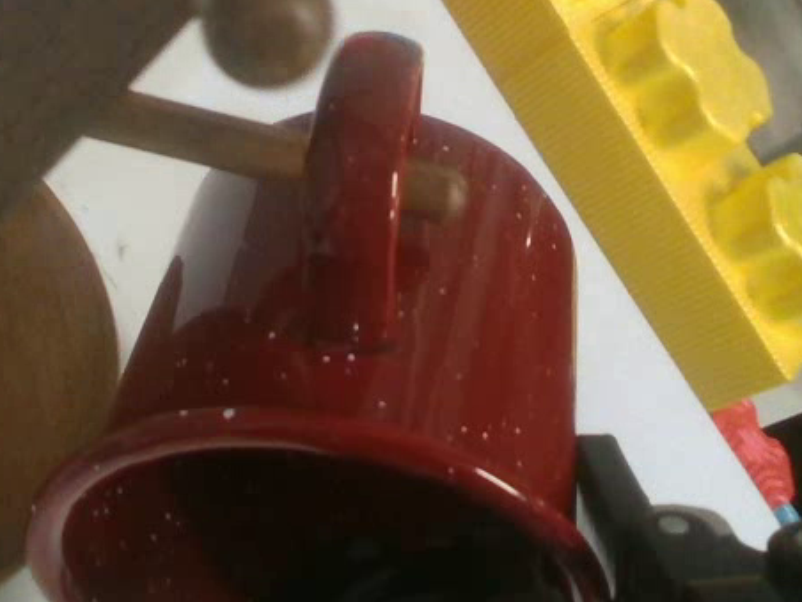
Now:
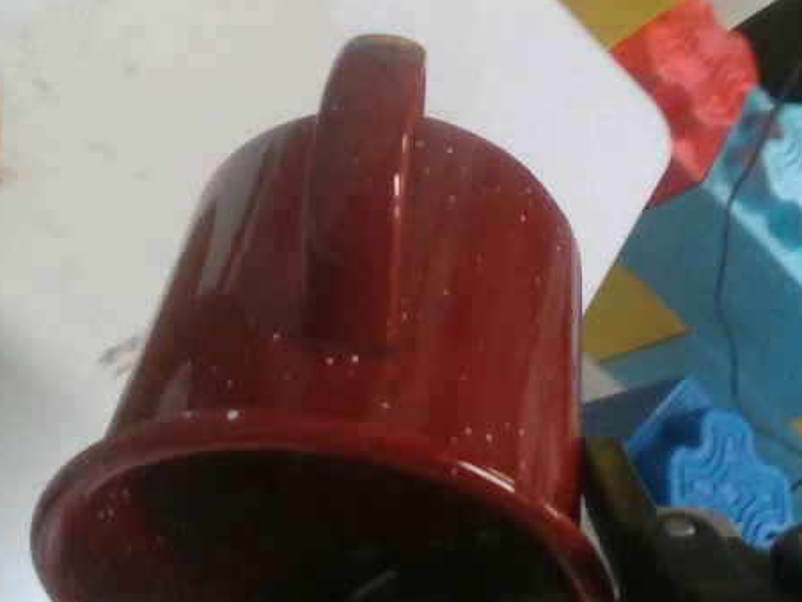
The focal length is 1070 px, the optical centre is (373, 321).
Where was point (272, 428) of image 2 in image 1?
moved
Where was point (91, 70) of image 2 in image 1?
hidden
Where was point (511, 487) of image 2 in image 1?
moved
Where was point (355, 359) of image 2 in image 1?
moved
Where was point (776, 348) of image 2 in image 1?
out of view
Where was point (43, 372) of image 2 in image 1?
out of view
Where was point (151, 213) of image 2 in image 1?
hidden
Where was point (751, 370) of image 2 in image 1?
out of view
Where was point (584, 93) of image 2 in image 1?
[711, 498]
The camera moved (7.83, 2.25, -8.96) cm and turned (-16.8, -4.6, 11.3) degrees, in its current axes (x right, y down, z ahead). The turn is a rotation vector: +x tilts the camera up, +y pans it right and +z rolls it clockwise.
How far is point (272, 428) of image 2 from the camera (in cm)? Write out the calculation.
Match in image 1: it moved, so can't triangulate
Estimated depth: about 12.9 cm
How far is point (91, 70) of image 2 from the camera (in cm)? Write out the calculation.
Match in image 1: hidden, so can't triangulate
Estimated depth: about 42.2 cm
